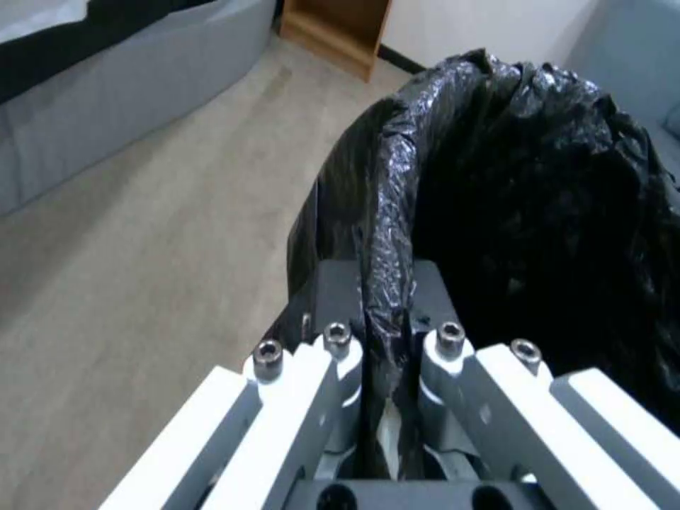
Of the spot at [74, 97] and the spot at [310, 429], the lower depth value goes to the spot at [310, 429].
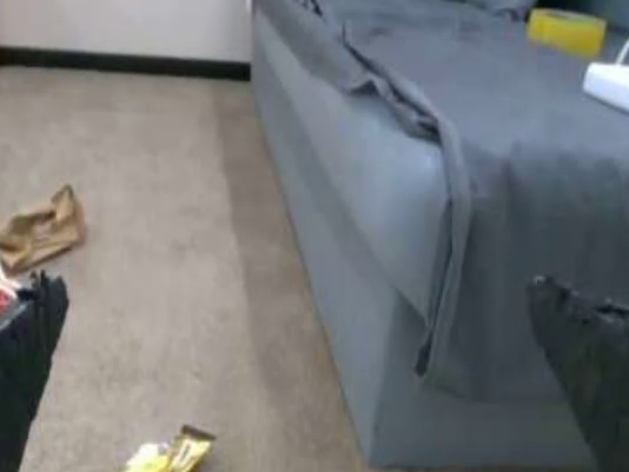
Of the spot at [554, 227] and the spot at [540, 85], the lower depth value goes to the spot at [554, 227].
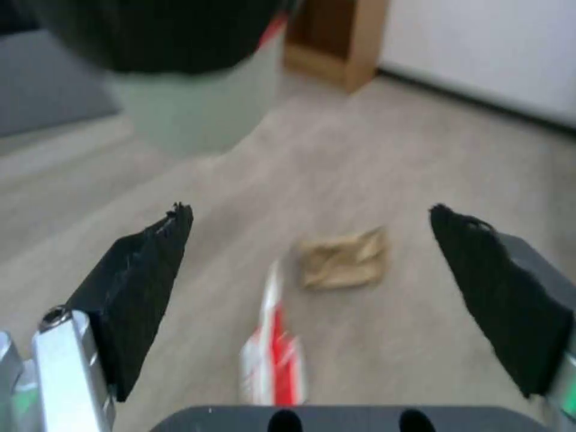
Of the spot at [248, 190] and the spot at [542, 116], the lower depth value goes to the spot at [248, 190].
